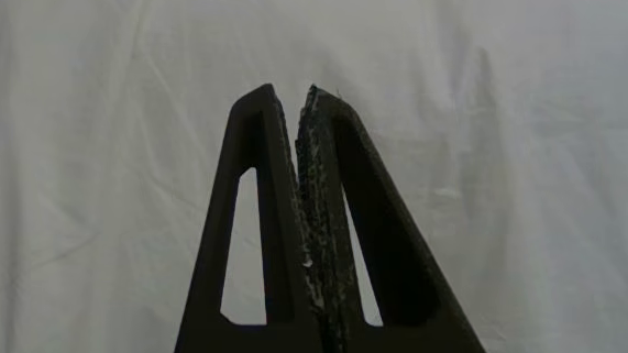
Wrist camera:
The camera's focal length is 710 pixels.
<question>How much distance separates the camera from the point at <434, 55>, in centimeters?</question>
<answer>around 46.5 centimeters</answer>
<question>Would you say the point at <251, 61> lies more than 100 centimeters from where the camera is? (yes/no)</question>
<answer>no</answer>
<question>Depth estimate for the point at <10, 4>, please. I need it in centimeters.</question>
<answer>around 46.4 centimeters</answer>
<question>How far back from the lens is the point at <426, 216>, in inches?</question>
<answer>around 18.9 inches</answer>
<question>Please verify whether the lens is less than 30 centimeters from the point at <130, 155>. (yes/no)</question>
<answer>no</answer>
